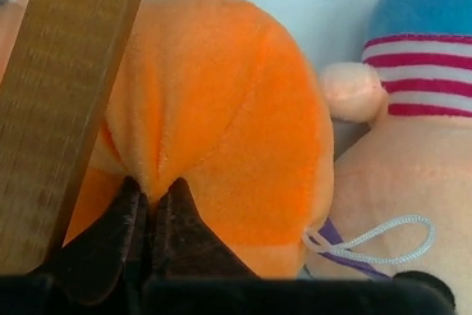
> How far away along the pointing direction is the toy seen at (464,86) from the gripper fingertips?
0.050 m
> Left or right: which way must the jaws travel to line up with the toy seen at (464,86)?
Right
